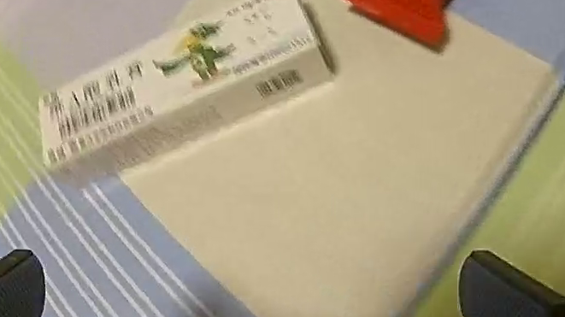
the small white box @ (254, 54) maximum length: 11 cm
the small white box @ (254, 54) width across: 4 cm
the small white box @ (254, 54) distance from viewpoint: 23 cm
